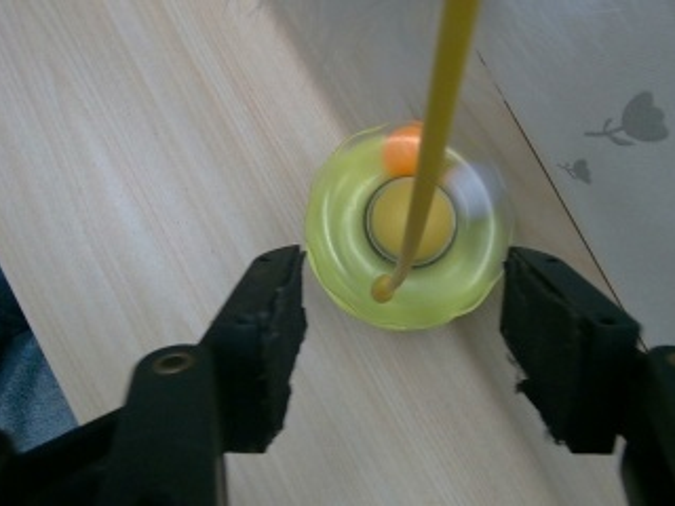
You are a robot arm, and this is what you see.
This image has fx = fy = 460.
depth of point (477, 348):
228 mm.
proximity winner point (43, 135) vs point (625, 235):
Point (625, 235).
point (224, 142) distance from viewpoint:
242 mm.
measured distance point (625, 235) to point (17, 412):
325 mm.
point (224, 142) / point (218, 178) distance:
19 mm.
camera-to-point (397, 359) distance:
228 mm.
